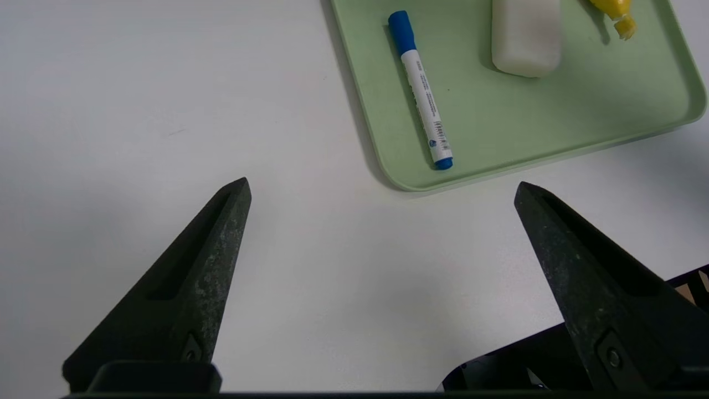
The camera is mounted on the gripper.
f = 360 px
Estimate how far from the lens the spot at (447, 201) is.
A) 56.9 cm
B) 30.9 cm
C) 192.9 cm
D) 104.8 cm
B) 30.9 cm
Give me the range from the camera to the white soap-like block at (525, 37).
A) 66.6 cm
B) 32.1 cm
B) 32.1 cm
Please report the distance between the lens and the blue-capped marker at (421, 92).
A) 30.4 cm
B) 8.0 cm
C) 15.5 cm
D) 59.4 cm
A) 30.4 cm
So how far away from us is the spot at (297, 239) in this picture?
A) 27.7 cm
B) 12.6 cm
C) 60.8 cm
A) 27.7 cm
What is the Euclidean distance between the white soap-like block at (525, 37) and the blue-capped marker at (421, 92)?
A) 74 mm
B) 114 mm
B) 114 mm
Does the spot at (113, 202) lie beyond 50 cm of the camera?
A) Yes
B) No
B) No
